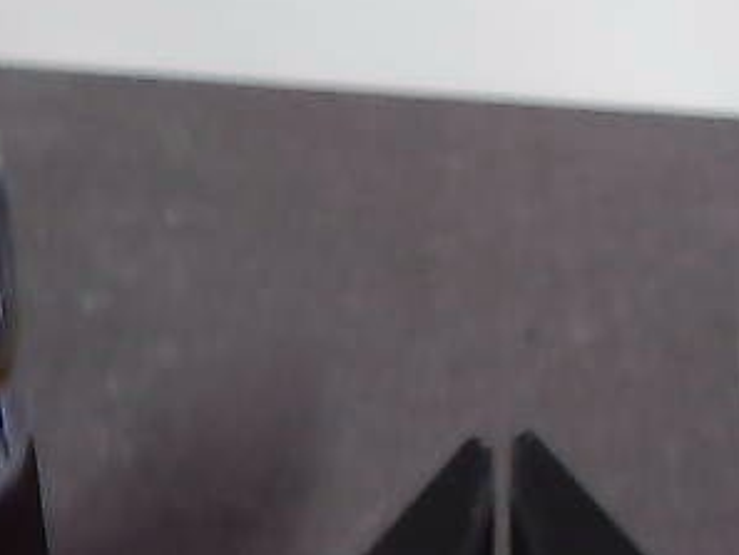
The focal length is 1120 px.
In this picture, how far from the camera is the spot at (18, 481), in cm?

23.8

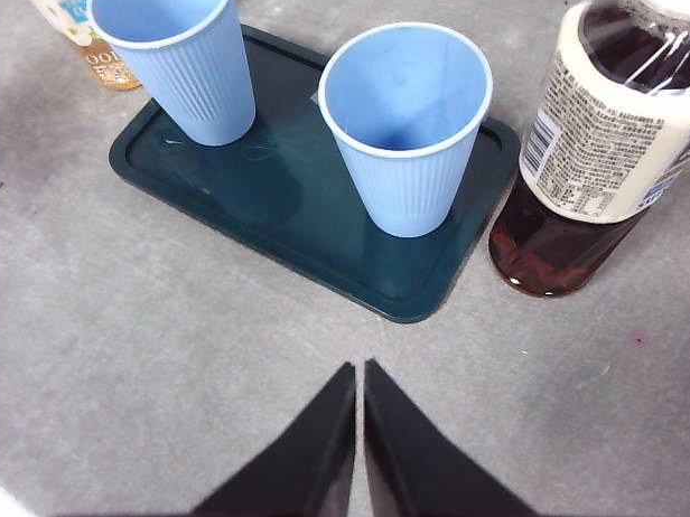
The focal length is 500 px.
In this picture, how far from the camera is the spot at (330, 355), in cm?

30.5

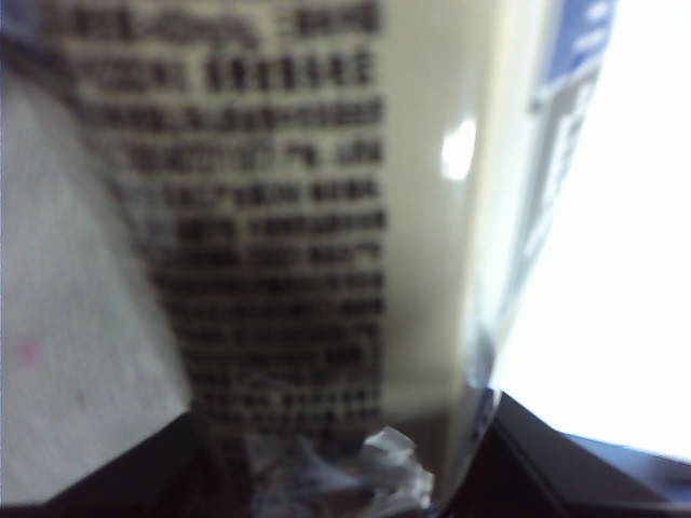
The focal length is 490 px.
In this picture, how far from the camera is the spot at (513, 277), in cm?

16.8

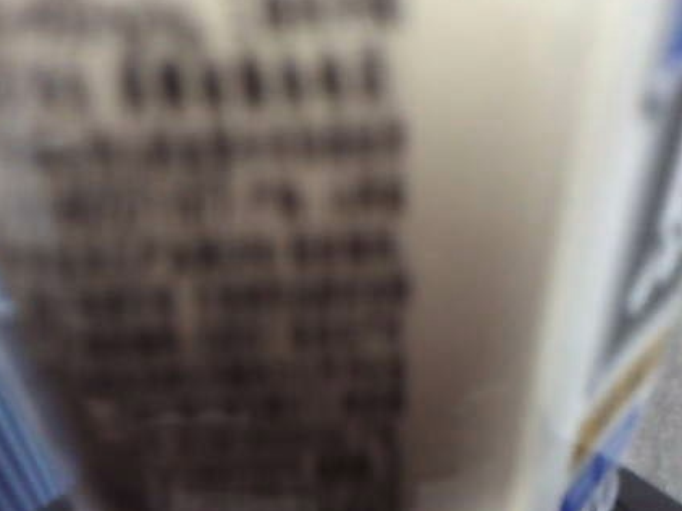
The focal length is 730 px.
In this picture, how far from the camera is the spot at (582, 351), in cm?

6.7

